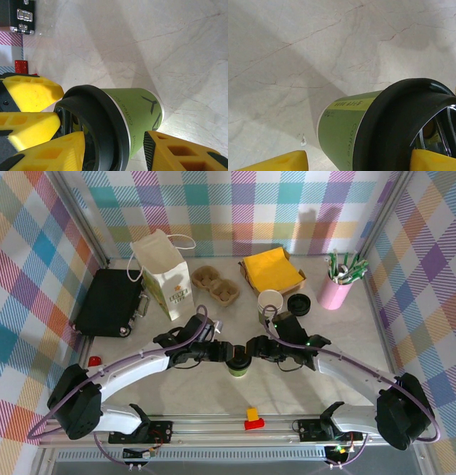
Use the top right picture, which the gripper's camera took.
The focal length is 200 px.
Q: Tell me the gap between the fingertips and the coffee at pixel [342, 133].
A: I'd put it at 4.1 cm.
